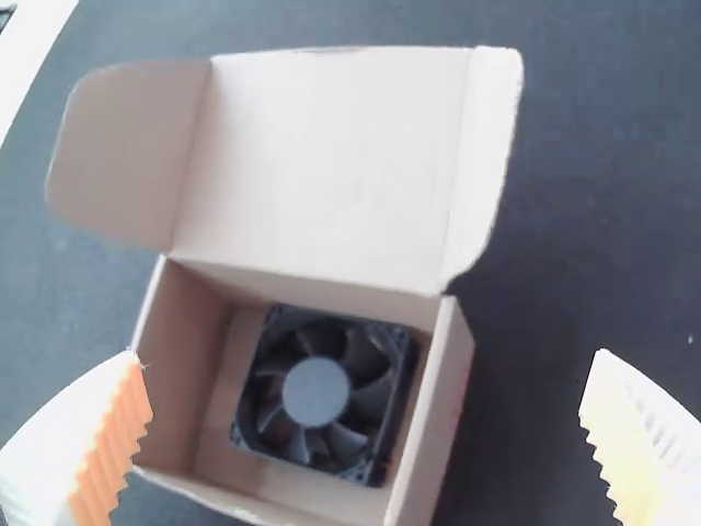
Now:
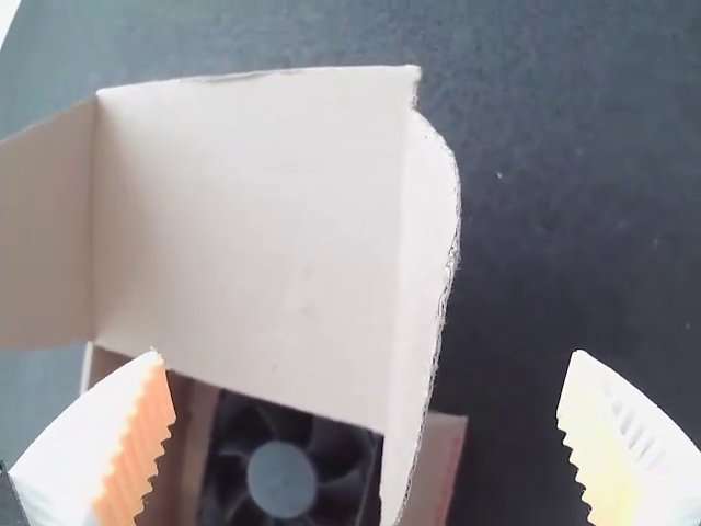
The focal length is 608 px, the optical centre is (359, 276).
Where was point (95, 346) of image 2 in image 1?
[168, 259]
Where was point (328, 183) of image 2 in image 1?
[399, 119]
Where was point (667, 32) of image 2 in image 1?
[630, 75]
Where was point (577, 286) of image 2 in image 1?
[560, 247]
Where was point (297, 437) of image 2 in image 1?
[333, 352]
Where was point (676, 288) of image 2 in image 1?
[637, 249]
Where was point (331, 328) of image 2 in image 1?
[395, 217]
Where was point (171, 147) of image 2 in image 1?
[272, 97]
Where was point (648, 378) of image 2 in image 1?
[620, 315]
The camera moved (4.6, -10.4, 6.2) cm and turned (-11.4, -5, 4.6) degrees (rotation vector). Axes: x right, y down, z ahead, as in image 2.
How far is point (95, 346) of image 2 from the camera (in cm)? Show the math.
Same point in image 1: (168, 259)
Lens distortion: too large to triangulate
Depth: about 27.6 cm
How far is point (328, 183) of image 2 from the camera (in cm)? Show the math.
Same point in image 1: (399, 119)
Lens distortion: small
Corrected for the turn = (399, 119) rotated by (11.4, 5, -4.6) degrees = (439, -26)
Shift in y = -26 - 183 = -209 px
Pixels from centre = -26 - 276 = -302 px
Depth = (focal length * move down - pixels from centre * move ahead) / shift = (608 * (-10.4) - (-302) * 6.2) / (-209) = (-6323.2 - (-1872.4)) / (-209) = -4450.8 / (-209) = 21.3 cm
